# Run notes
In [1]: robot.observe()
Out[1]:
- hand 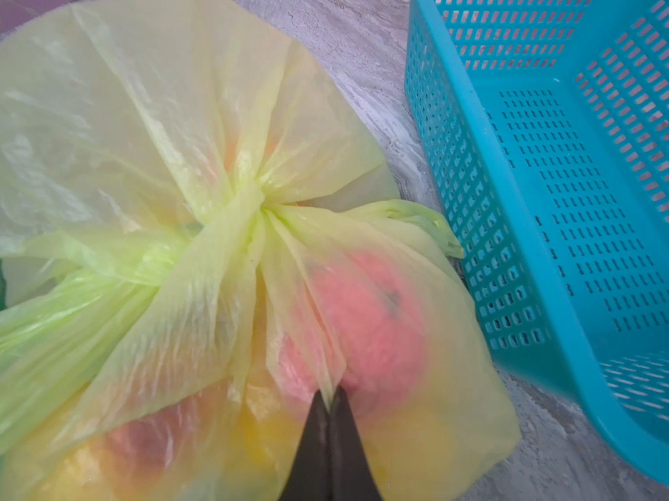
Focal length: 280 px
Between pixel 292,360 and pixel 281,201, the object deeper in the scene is pixel 281,201.
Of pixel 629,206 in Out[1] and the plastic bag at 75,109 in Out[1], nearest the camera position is the plastic bag at 75,109 in Out[1].
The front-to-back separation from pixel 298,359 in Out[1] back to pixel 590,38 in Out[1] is 205 mm.
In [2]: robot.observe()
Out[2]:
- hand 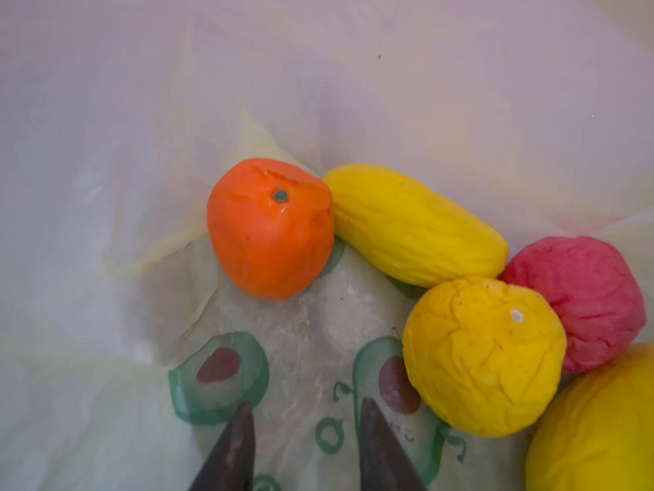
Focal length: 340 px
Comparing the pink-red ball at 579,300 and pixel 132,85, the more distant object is pixel 132,85.
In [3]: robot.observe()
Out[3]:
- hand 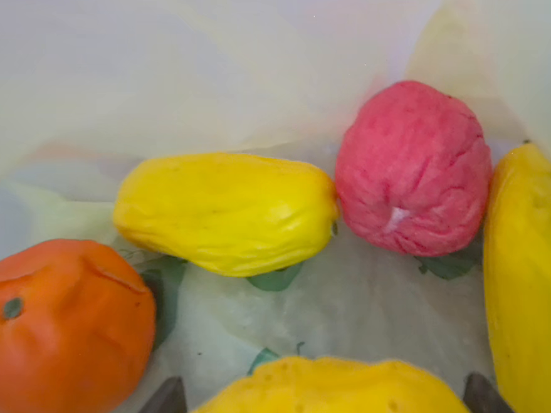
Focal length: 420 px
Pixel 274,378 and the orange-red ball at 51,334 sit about 131 mm from each other.
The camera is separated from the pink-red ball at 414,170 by 153 mm.
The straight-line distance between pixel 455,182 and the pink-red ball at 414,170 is 17 mm.
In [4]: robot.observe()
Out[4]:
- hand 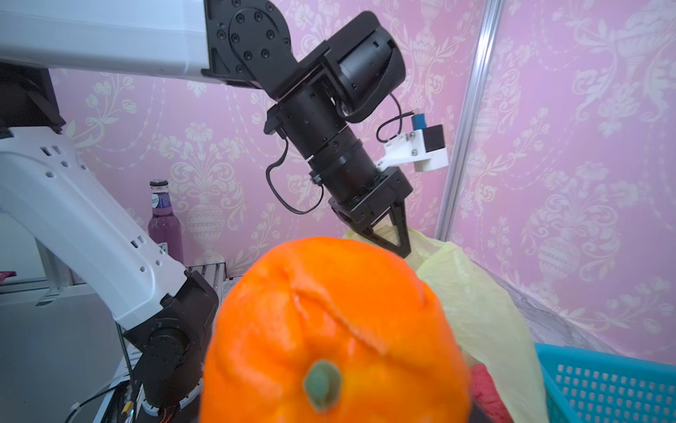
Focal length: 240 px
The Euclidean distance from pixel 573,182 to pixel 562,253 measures 157 mm.
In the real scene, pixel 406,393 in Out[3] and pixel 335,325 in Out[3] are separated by 129 mm, point to point.
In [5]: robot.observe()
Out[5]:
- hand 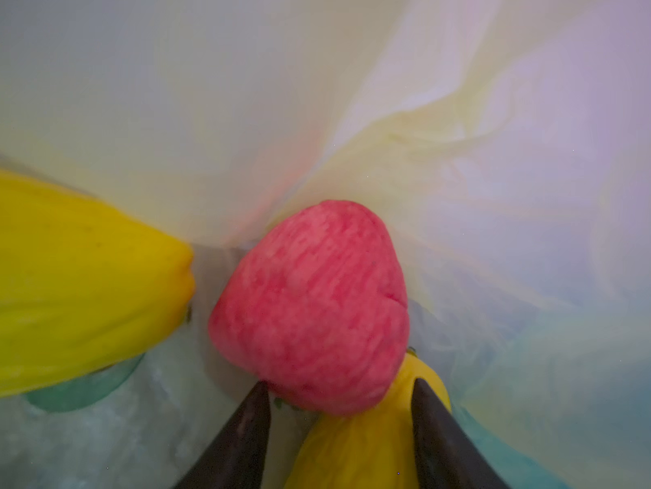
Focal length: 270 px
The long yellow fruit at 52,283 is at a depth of 64 mm.
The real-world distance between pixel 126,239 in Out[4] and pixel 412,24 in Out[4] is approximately 732 mm.
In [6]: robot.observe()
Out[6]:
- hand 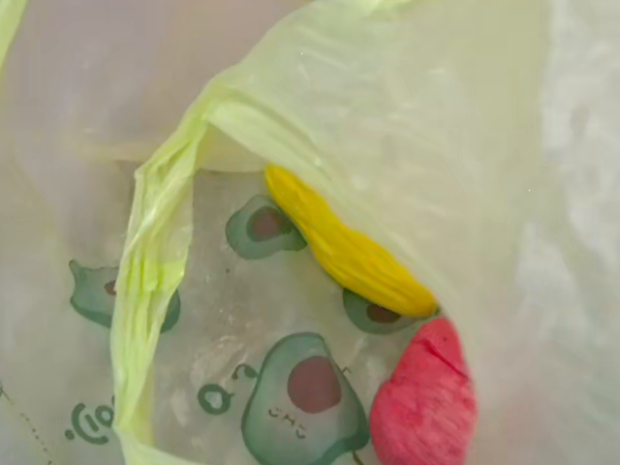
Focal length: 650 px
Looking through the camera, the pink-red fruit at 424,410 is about 267 mm away.
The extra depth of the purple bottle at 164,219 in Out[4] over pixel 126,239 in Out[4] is 221 mm.
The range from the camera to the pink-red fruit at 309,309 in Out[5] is 82 mm.
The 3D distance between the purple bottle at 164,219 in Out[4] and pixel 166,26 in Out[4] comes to 393 mm.
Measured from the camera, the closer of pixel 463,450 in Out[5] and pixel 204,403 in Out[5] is pixel 463,450 in Out[5].
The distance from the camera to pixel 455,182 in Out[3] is 154 mm.
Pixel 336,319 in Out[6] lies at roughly 345 mm from the camera.
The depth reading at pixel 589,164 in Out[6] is 98 mm.
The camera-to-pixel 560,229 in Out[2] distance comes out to 281 mm.
